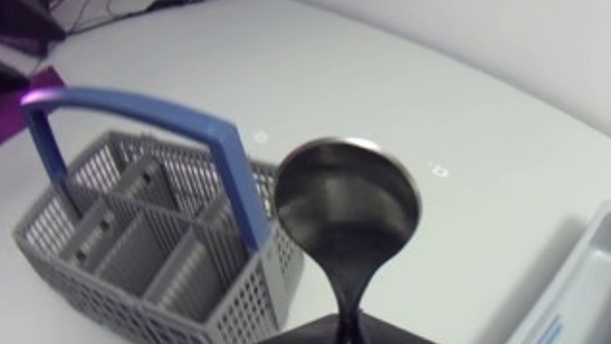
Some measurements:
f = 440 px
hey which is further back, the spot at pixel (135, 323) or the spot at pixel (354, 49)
the spot at pixel (354, 49)
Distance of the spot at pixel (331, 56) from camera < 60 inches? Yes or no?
yes
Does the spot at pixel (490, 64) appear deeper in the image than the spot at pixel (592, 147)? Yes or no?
yes
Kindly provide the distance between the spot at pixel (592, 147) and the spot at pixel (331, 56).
17.8 inches
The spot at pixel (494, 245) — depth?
16.3 inches
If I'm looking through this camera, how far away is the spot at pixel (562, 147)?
20.8 inches
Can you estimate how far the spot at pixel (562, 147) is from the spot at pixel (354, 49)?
15.7 inches
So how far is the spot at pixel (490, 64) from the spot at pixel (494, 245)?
15.6 inches
